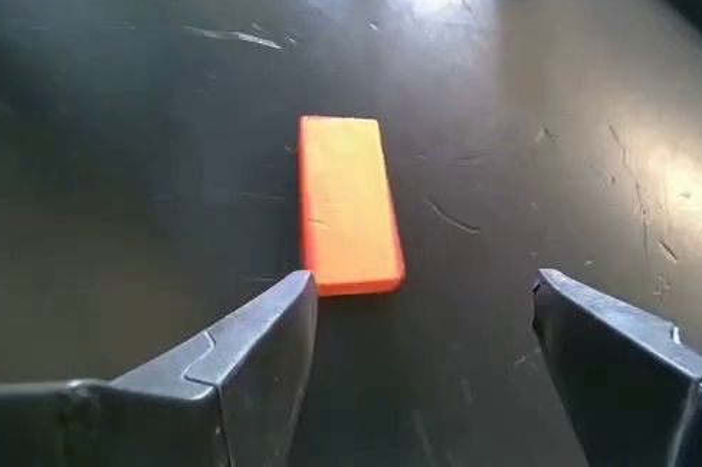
<question>Figure out whether the orange block near (350, 234) lies left or right of the hand.</question>
<answer>Should be left.</answer>
<question>How far does the hand need to go straight ahead to be even with the orange block near (350, 234) in m? No need to be exact.</question>
<answer>Roughly 0.04 m ahead of the tips.</answer>
